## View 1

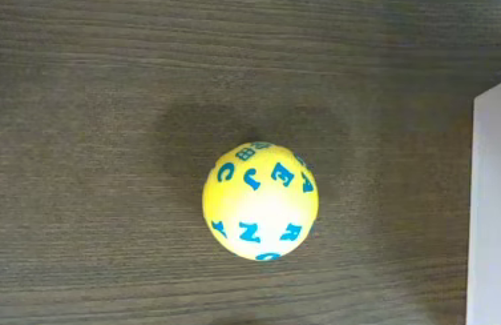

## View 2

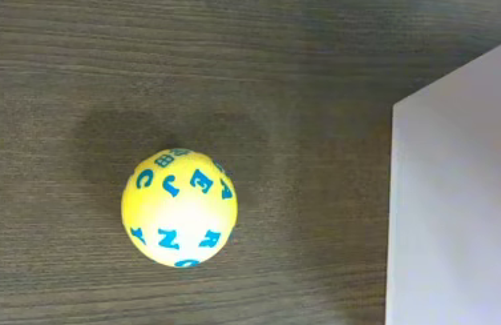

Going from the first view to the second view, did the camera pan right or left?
Right.
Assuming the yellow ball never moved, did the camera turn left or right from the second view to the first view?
Left.
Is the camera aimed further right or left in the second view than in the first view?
Right.
